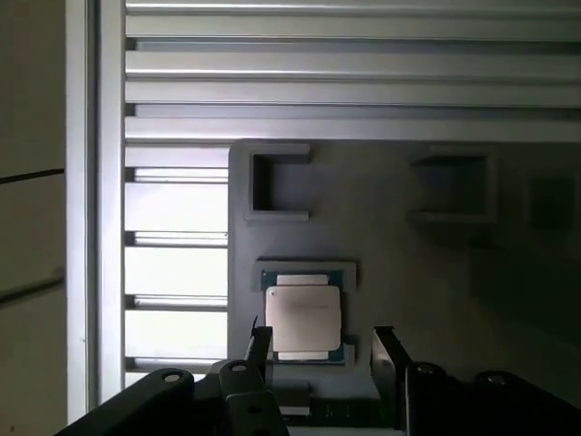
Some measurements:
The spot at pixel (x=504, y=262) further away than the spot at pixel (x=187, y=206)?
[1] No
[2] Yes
1
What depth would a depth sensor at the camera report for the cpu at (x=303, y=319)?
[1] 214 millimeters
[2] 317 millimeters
1
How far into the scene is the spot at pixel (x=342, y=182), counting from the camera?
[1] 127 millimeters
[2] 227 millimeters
2
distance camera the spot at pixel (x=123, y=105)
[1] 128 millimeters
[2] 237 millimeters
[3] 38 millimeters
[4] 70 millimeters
2
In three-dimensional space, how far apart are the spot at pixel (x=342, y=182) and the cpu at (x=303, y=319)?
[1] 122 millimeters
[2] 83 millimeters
2
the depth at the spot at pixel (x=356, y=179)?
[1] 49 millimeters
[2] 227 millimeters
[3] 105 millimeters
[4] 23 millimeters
2
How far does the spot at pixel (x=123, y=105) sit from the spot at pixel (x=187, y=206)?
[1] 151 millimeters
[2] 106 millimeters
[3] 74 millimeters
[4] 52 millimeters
3
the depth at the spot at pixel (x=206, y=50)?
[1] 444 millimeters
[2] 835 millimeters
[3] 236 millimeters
3
